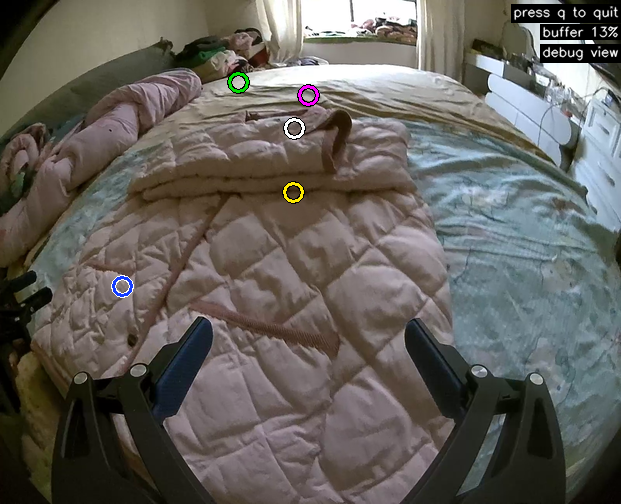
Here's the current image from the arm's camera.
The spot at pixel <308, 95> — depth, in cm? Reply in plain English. Maybe 65.4 cm.
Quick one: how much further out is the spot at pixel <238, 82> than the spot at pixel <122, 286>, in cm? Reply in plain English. Roughly 91.7 cm.
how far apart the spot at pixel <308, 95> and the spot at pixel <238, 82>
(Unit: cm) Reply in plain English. Roughly 83.5 cm.
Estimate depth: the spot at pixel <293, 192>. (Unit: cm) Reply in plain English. Estimated at 29.5 cm.
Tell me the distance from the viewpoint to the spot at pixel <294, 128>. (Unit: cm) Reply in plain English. Its depth is about 33.5 cm.
